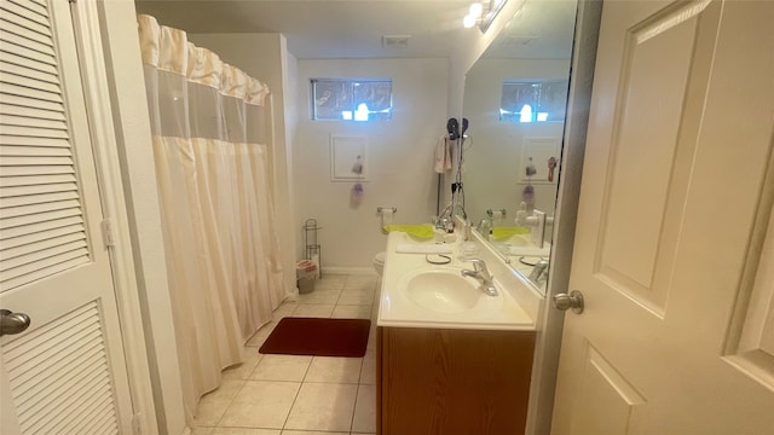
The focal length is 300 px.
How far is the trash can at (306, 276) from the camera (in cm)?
300.2
